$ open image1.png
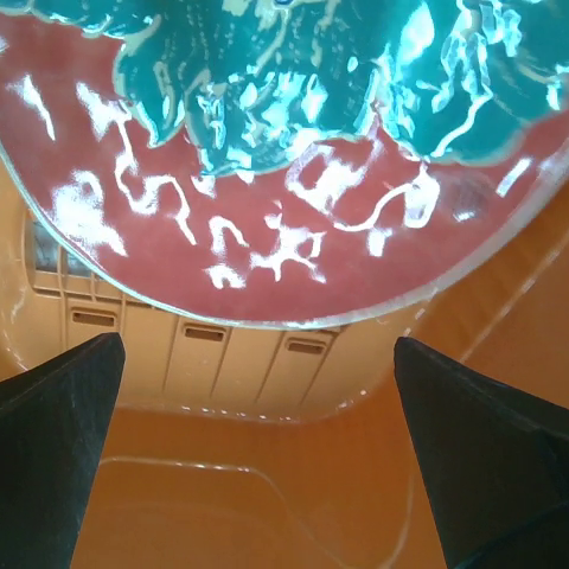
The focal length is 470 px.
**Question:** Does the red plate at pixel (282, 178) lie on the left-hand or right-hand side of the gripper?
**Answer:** right

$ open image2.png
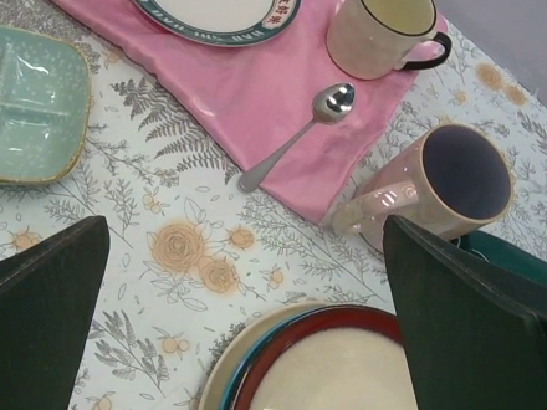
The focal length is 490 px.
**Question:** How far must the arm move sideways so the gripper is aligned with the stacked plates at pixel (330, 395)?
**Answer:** 6.0 cm right

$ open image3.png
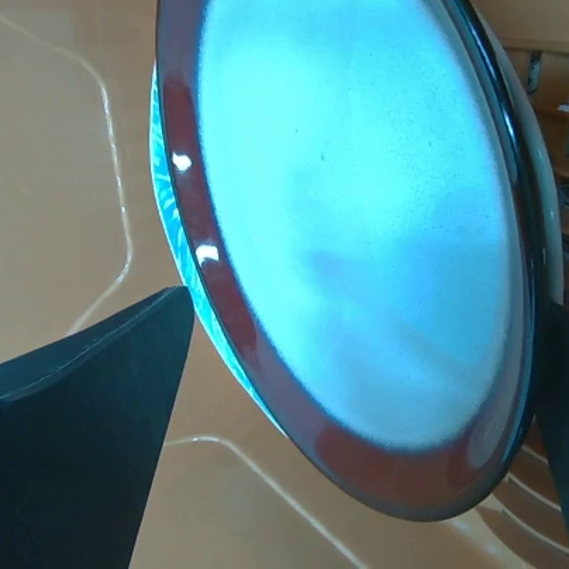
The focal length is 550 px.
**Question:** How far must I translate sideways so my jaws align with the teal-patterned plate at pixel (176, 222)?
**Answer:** 7.8 cm left

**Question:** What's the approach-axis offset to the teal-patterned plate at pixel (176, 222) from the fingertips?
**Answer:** about 7.7 cm

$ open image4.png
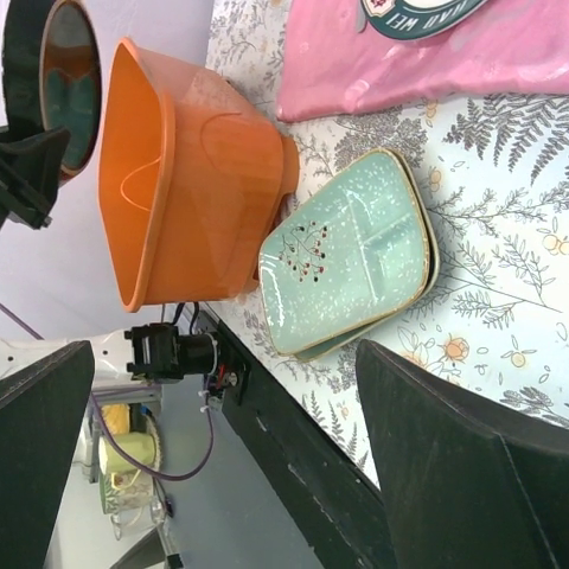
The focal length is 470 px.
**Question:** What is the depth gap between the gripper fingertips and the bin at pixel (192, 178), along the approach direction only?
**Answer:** about 30.8 cm

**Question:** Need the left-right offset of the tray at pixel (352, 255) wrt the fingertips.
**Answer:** 11.1 cm right

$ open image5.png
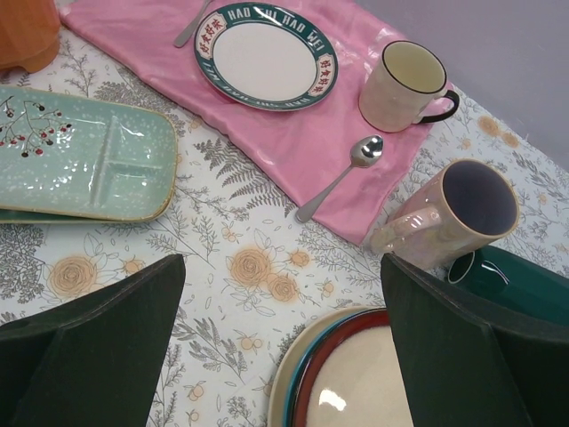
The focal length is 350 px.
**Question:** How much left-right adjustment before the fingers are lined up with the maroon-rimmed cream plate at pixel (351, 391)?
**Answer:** 6.0 cm right

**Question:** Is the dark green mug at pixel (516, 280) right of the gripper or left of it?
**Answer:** right

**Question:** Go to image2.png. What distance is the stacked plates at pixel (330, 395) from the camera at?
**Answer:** about 35.3 cm

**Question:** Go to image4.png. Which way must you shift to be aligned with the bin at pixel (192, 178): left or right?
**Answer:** left

